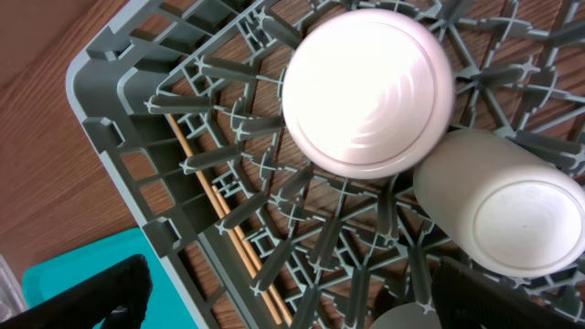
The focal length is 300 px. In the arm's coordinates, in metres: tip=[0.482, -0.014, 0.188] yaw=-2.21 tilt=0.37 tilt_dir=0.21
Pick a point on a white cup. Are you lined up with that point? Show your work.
White cup: at (512, 206)
Spot straight below the gripper: (347, 166)
Error right in the image: about 0.087 m
Error up in the image: about 0.007 m (as if seen from straight overhead; perspective puts the point's pixel below the landing spot)
Image right, in the arm's axes = (cos(yaw), sin(yaw)) = (cos(-2.21), sin(-2.21)) = (-0.597, -0.803)
Image up, in the arm's axes = (-sin(yaw), cos(yaw)) = (0.803, -0.597)
Move = error right * image right + error up * image up = 0.087 * (-0.597, -0.803) + 0.007 * (0.803, -0.597) = (-0.046, -0.074) m
New position = tip + move = (0.482, -0.014) + (-0.046, -0.074) = (0.436, -0.088) m
Distance to move = sqrt((-0.046)^2 + (-0.074)^2) = 0.087 m
Lined up (within 0.02 m)? 0.087 >= 0.02, so no
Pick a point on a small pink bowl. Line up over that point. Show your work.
Small pink bowl: at (366, 91)
Spot straight below the gripper: (347, 166)
Error right in the image: about 0.017 m
Error up in the image: about 0.061 m
Image right, in the arm's axes = (cos(yaw), sin(yaw)) = (cos(-2.21), sin(-2.21)) = (-0.597, -0.803)
Image up, in the arm's axes = (-sin(yaw), cos(yaw)) = (0.803, -0.597)
Move = error right * image right + error up * image up = 0.017 * (-0.597, -0.803) + 0.061 * (0.803, -0.597) = (0.039, -0.050) m
New position = tip + move = (0.482, -0.014) + (0.039, -0.050) = (0.521, -0.064) m
Distance to move = sqrt(0.039^2 + (-0.050)^2) = 0.063 m
Lined up to begin with (within 0.02 m)? 0.063 >= 0.02, so no
